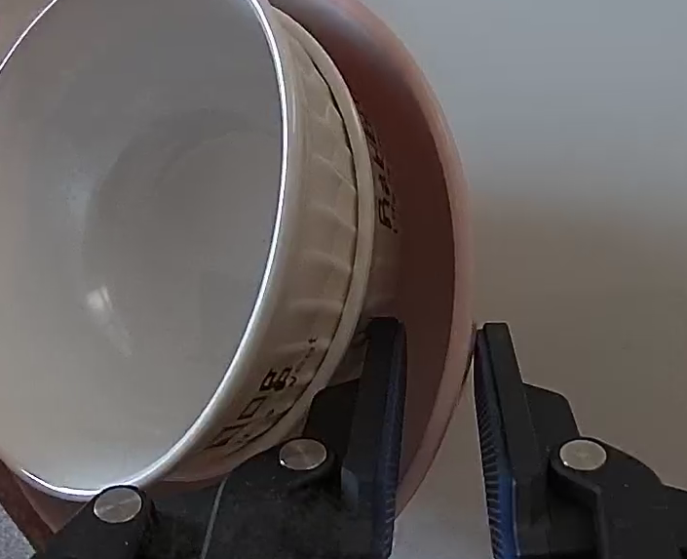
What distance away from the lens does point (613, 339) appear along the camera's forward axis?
150mm

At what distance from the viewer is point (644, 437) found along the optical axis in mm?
144

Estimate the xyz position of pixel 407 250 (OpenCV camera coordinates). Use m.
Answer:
(0.013, -0.006, 0.121)

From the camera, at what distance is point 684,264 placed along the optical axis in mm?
143

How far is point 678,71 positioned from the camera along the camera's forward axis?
14.7 cm

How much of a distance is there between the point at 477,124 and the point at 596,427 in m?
0.095

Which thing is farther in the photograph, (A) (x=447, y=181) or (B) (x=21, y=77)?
(B) (x=21, y=77)

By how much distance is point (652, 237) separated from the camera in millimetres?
148

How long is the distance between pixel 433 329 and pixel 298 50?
0.190ft

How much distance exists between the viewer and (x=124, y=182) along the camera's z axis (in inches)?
6.15

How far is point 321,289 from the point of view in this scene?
0.101 metres

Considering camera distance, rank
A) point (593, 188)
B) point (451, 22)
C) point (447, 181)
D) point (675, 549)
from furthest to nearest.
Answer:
1. point (451, 22)
2. point (593, 188)
3. point (447, 181)
4. point (675, 549)

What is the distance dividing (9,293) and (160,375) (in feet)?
0.157

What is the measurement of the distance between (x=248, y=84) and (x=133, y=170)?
1.70 inches

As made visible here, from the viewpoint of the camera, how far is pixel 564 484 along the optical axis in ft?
0.247

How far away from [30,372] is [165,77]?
0.271 feet

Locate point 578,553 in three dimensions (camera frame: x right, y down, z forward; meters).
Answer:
(0.028, 0.037, 0.068)

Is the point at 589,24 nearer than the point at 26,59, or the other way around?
the point at 26,59

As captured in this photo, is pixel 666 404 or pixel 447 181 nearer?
pixel 447 181

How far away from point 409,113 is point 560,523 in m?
0.083

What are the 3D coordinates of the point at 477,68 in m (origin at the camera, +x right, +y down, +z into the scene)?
(0.041, -0.065, 0.174)

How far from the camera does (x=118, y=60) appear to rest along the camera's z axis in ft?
0.452

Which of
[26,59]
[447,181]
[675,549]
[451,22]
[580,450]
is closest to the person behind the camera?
[675,549]
